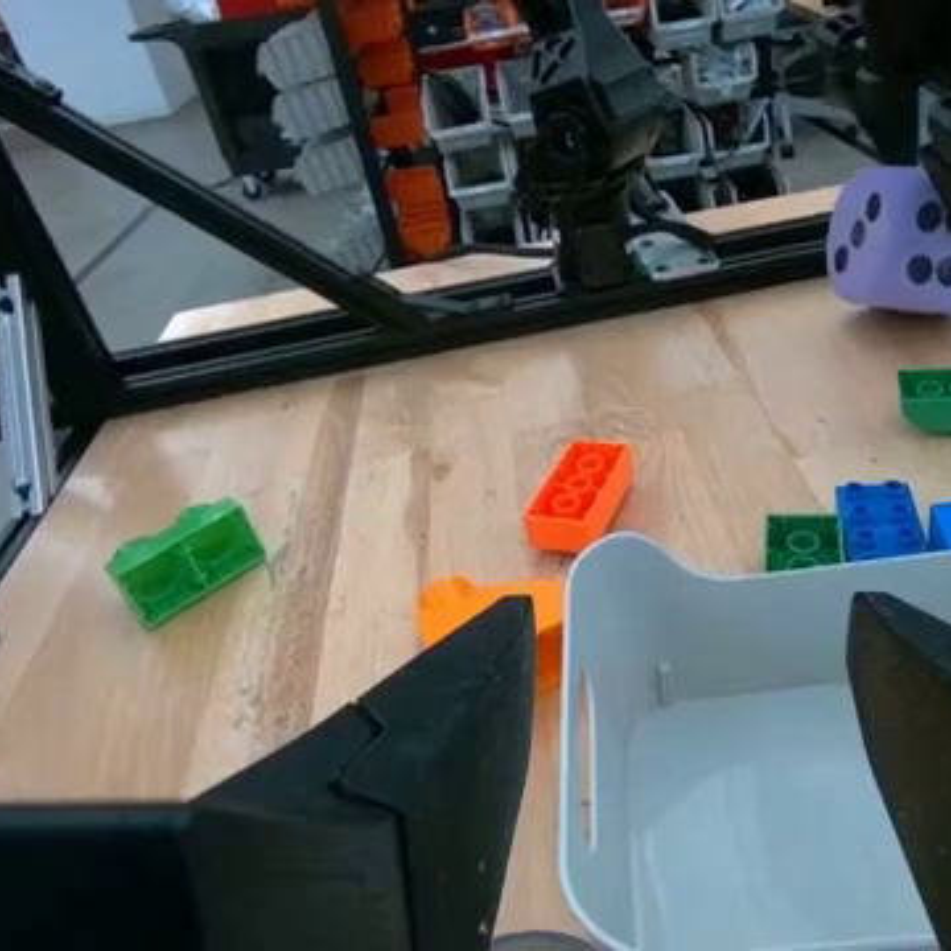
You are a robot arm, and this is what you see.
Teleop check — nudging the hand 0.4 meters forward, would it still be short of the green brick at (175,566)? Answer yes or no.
No.

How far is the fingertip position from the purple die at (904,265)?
About 43.3 centimeters.

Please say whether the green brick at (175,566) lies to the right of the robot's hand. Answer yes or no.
No.

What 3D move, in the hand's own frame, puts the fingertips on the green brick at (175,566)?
21.3 centimeters left, 12.2 centimeters down, 26.1 centimeters forward.

